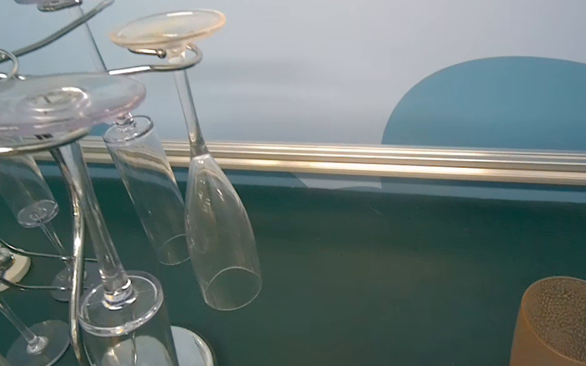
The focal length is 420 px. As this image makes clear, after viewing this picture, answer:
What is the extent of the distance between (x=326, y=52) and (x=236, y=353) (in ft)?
1.216

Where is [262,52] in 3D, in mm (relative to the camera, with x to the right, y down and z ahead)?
(-38, -164, 591)

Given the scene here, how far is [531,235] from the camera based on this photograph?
1.759 ft

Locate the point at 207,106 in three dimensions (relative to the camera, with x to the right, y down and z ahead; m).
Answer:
(-0.126, -0.107, 0.659)

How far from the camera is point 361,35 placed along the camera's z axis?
1.794 ft

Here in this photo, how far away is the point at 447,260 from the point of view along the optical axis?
0.522 metres

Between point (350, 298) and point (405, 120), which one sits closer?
point (350, 298)

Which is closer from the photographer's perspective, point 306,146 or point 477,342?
point 477,342

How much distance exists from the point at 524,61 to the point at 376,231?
26.8cm

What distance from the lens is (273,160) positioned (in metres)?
0.635

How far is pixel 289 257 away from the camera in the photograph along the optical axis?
1.849 ft

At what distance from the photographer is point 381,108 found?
1.944 ft

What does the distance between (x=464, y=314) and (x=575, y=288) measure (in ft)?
0.453

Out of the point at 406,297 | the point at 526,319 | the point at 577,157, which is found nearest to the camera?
the point at 526,319

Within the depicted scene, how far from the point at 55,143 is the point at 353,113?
482 millimetres

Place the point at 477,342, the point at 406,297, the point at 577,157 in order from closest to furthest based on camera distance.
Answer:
1. the point at 477,342
2. the point at 406,297
3. the point at 577,157

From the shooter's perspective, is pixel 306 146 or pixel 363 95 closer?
pixel 363 95

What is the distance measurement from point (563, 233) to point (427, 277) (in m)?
0.195

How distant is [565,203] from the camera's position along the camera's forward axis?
1.887 ft

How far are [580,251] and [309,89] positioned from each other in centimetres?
40.3

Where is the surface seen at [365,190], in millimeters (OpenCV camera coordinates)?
(115, 12, 657)

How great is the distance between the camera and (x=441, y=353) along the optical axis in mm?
423

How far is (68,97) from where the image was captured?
182 millimetres
